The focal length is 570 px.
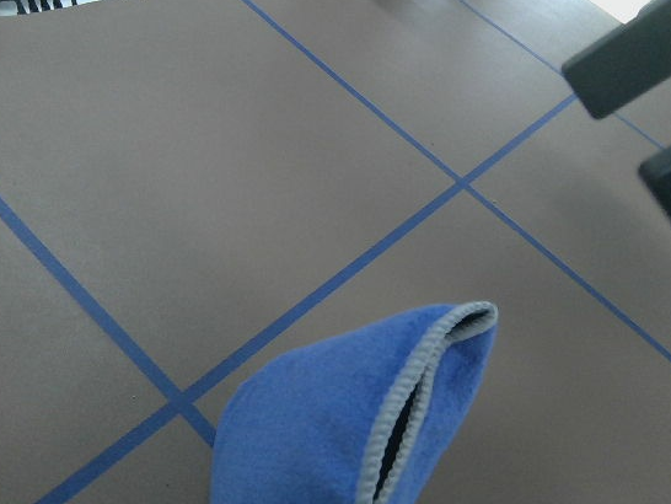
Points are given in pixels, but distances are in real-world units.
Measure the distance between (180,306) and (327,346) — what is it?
0.216 meters

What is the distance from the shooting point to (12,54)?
1.656 feet

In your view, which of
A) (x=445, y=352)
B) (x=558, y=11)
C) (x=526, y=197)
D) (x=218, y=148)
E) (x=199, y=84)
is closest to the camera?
(x=445, y=352)

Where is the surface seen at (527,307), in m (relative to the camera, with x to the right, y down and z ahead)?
(0.179, 0.052, 0.538)

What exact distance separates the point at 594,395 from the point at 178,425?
0.352 meters

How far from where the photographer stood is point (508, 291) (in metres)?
0.542

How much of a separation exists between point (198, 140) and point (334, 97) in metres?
0.188

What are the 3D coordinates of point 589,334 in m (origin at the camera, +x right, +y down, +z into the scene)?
(0.238, 0.078, 0.544)

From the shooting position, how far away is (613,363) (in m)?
0.533

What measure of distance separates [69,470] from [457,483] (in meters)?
0.252

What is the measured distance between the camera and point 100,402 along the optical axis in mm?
346

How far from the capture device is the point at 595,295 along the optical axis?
58.5cm

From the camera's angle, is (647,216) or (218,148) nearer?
(218,148)

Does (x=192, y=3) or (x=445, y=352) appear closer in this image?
(x=445, y=352)

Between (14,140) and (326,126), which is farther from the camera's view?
(326,126)

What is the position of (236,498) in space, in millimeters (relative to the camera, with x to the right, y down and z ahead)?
(-40, 99, 228)

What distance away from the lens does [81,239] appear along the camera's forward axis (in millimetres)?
412

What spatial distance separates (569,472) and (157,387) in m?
0.311

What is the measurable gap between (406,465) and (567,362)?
378 mm

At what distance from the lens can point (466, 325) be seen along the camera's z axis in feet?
0.630

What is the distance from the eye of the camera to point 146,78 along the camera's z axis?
1.803 feet

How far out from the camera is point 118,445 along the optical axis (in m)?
0.335

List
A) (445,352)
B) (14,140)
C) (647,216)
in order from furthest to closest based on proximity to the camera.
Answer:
(647,216), (14,140), (445,352)
